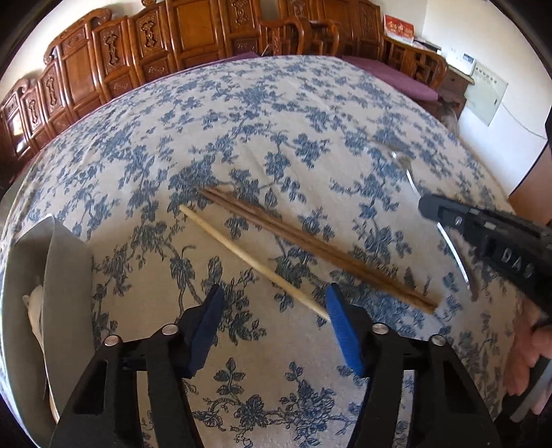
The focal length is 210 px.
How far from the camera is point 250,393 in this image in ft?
0.321

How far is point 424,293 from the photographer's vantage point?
12.5cm

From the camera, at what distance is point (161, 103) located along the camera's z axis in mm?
290

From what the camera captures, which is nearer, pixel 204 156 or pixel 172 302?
pixel 172 302

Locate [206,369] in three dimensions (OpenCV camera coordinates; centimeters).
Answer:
(-4.2, 8.2, 10.5)

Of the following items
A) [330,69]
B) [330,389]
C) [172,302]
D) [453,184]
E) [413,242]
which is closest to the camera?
[330,389]

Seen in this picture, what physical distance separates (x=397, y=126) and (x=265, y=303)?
0.950 ft

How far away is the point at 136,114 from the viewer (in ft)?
0.924

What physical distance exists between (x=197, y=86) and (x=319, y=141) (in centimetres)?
29.9

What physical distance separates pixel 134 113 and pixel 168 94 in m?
0.080

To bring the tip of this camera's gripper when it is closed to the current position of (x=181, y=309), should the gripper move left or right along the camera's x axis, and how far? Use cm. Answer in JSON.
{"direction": "left", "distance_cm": 6.2}

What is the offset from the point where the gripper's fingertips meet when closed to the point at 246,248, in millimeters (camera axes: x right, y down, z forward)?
(-20, -25, 16)

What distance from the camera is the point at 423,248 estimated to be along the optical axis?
0.470ft

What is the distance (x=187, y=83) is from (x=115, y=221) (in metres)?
0.361

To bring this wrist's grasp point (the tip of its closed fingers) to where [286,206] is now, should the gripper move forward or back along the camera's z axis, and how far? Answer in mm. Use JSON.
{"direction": "forward", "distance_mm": 34}

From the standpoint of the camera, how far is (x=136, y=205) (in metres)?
0.168

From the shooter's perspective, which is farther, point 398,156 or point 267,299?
point 398,156

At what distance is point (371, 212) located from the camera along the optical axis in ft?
0.529

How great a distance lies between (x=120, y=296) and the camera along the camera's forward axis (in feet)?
0.412

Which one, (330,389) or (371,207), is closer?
(330,389)

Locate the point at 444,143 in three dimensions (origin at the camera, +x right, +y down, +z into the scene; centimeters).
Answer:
(26.7, -14.4, 23.2)

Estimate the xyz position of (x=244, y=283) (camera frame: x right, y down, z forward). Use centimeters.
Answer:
(-2.0, 3.2, 13.3)

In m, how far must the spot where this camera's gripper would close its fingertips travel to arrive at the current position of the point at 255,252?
0.030

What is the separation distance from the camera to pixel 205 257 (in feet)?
0.468

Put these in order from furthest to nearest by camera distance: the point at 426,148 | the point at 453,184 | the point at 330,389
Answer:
1. the point at 426,148
2. the point at 453,184
3. the point at 330,389

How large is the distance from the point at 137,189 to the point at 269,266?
0.158m

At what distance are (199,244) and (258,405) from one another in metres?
0.116
